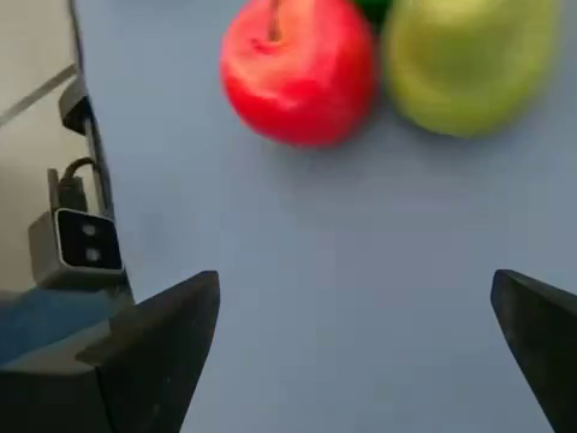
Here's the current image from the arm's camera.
how far away is the spot at x=148, y=294 from the camera in this shot
[millimetres] Number only.
Answer: 256
Which is at a greater distance from the camera, the spot at x=392, y=225 or the spot at x=489, y=84?
Answer: spot at x=392, y=225
what is distance of the spot at x=141, y=100 to the camera
[millimetres] Number only.
Answer: 309
From where this photo was taken, how far away is the spot at x=295, y=191? [millimetres] Number only.
Answer: 229
Work out how far the spot at x=542, y=307 is from the camera's viewpoint. [millimetres] Number only.
Answer: 81
